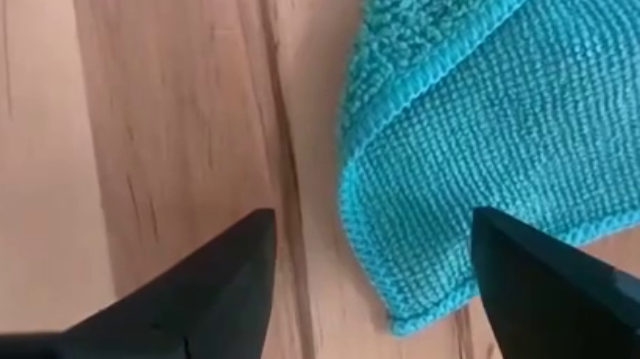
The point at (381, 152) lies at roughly 112 millimeters from the camera.
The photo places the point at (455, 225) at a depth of 117 millimeters.
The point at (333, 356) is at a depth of 126 millimeters.
